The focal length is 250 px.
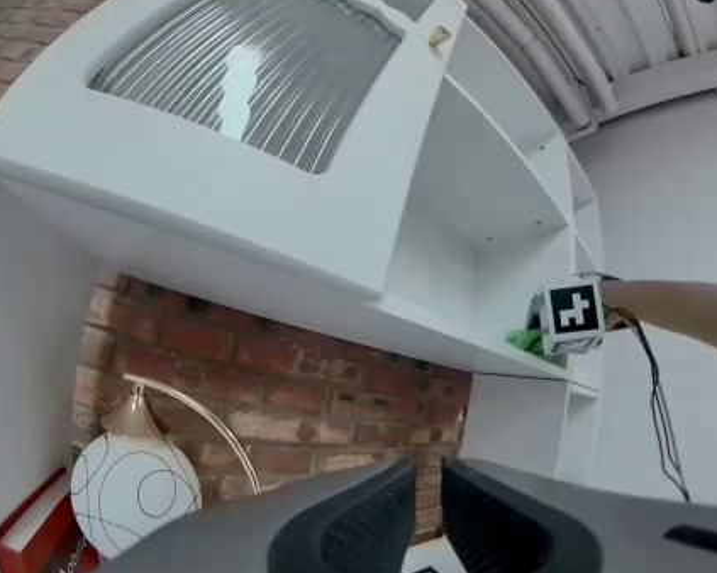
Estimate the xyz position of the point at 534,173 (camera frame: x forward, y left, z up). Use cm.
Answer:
(36.5, -28.8, 21.0)

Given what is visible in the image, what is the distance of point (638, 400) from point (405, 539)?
1.06 meters

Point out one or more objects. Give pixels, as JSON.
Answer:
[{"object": "white globe lamp", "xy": [134, 492]}]

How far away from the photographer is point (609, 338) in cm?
67.0

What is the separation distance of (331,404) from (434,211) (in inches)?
18.03

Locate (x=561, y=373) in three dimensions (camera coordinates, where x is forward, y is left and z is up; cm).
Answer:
(32.7, -34.1, -14.2)

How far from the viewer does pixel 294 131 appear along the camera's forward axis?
0.17 m

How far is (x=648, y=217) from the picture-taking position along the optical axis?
0.66 meters

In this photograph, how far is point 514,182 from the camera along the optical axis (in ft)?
1.30

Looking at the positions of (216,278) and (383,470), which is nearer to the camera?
(383,470)

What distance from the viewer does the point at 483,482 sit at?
2.51 inches

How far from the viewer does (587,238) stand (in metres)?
0.61

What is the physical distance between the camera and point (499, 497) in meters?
0.05

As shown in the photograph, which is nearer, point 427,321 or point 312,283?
point 312,283

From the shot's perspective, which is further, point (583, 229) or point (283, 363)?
point (583, 229)

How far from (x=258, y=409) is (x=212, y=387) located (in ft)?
0.27

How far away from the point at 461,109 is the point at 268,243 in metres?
0.34

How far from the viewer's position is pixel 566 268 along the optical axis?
0.40 metres
